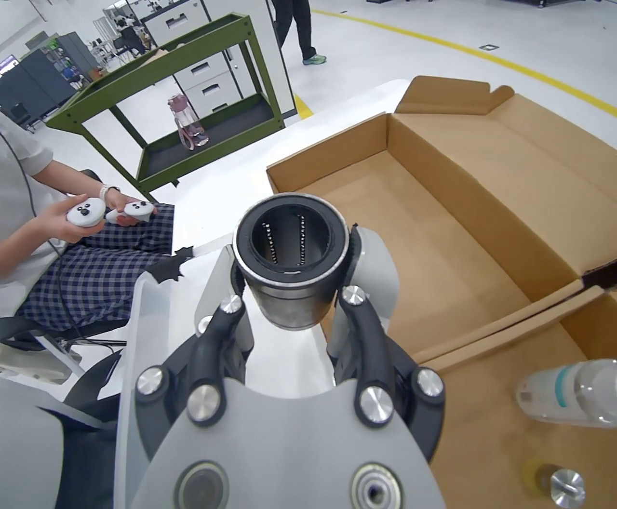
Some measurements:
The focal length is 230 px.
Please tell me the depth of the surface at (437, 311) as seen from the camera.
Answer:
0.24 metres
Tell me the distance from the viewpoint to the surface at (486, 312).
Answer:
0.23 metres
dist the surface at (391, 89) to the surface at (269, 18)?
Answer:
1.53 metres
distance camera the surface at (71, 37)
Answer:
4.23 metres
